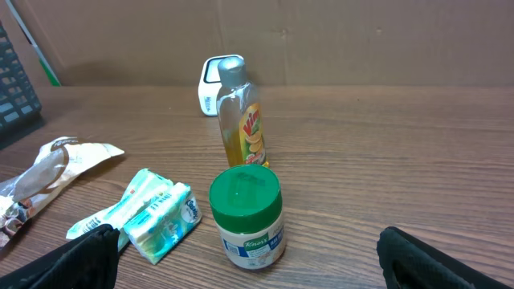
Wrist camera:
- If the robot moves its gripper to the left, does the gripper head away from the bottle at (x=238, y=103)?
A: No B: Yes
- A
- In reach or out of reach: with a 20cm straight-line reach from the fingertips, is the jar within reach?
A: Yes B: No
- A
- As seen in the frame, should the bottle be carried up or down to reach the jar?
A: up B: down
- B
